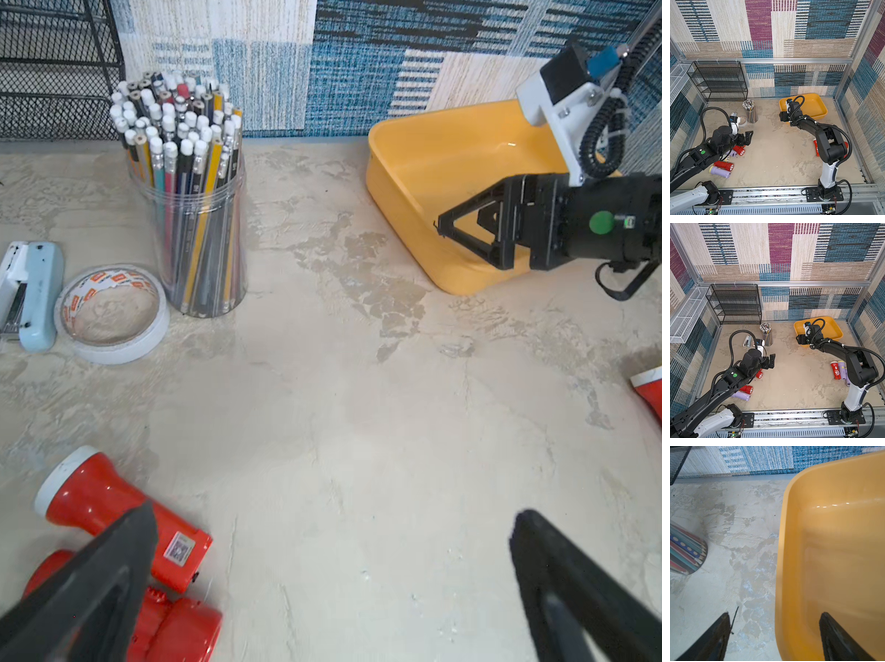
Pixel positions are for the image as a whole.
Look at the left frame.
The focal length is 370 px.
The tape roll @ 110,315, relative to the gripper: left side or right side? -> Left
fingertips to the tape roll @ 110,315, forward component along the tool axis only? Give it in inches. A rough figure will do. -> 10 inches
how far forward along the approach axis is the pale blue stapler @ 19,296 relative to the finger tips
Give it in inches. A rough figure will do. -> 10 inches
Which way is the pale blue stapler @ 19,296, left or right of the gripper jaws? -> Left
